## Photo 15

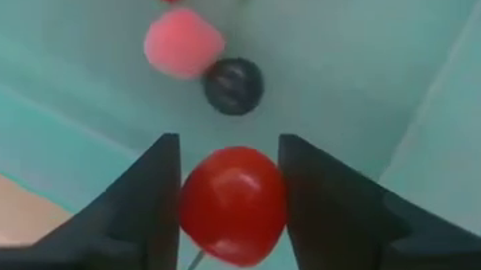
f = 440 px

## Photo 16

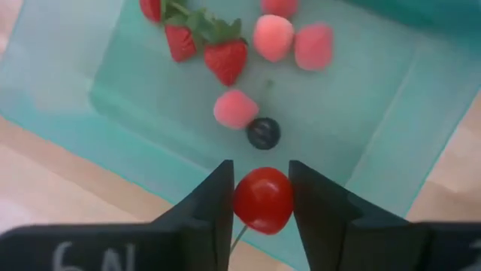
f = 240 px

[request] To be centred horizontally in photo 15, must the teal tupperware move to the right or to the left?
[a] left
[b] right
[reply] [a] left
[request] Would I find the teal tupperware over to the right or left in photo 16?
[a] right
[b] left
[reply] [a] right
